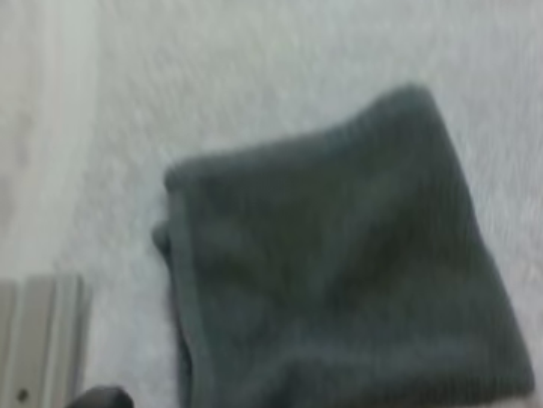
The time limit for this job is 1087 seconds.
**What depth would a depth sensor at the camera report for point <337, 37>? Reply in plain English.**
0.496 metres, roughly.

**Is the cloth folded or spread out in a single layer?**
The cloth is folded.

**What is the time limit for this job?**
The time limit is 1087 seconds.

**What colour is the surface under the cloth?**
It is a pale whitish grey.

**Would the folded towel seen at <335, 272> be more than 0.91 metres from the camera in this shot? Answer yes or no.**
No.

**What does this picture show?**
A blurry view of a dark grey-green cloth lying on a pale, speckled surface, with part of a grey ridged object at the lower left.

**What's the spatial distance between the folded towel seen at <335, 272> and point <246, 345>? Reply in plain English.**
That's roughly 0.051 metres.

